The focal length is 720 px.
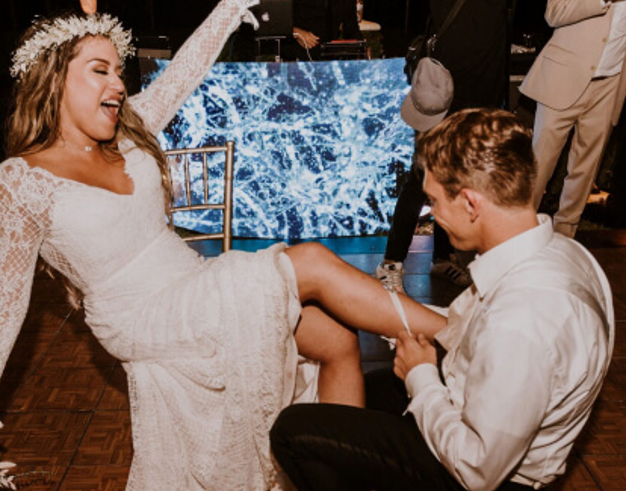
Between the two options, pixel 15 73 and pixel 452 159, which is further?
pixel 15 73

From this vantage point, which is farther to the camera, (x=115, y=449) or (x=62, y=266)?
(x=115, y=449)

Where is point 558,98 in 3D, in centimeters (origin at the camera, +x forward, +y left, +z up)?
(353, -122, 73)

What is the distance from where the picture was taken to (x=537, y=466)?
4.84ft

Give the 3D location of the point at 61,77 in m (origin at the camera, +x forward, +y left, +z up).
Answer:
(2.04, 0.69, 0.46)

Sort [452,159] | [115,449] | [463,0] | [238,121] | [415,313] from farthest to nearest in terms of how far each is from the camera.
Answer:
1. [238,121]
2. [463,0]
3. [115,449]
4. [415,313]
5. [452,159]

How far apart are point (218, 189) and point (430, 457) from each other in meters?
3.14

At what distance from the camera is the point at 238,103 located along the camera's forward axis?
4187mm

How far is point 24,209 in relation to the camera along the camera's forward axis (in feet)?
5.98

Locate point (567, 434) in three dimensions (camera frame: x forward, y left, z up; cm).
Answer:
(147, -54, -40)

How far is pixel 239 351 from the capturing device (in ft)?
6.07

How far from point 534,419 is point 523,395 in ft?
0.21

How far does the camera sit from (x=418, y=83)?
3.33 metres

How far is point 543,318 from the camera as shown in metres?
1.28

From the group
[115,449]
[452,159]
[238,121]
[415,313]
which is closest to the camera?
[452,159]

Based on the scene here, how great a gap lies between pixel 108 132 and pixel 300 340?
2.61ft

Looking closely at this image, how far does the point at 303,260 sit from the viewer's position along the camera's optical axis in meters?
1.86

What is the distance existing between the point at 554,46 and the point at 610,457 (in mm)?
2093

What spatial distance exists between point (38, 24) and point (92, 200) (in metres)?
0.60

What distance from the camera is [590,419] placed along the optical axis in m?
2.56

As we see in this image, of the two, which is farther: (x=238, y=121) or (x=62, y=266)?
(x=238, y=121)

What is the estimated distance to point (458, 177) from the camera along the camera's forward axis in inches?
58.2

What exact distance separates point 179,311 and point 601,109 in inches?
104
